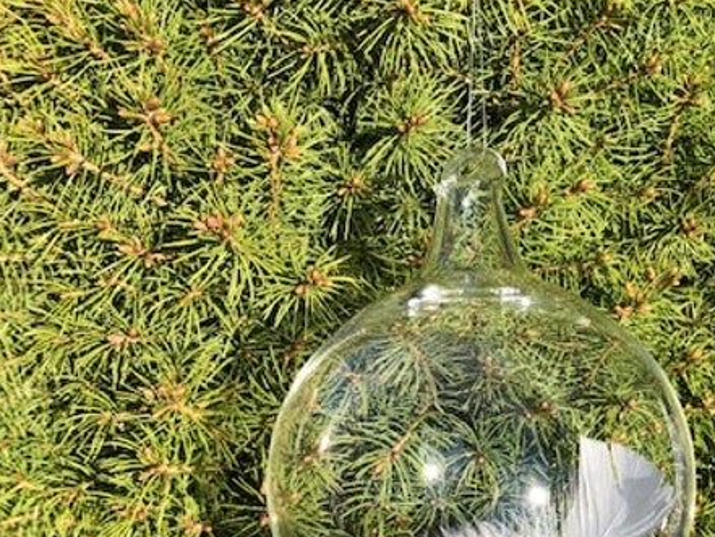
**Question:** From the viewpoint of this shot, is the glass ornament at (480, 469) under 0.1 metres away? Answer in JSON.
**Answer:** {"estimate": false}

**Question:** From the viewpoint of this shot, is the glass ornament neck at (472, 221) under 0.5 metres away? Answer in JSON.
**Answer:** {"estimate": true}

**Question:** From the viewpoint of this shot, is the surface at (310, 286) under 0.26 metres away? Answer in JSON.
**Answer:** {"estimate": false}

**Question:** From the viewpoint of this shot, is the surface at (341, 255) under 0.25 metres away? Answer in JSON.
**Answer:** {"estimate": false}

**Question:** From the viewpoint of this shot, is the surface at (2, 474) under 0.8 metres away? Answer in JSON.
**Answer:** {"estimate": true}

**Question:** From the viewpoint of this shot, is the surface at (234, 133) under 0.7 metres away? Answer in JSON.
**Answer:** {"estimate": true}

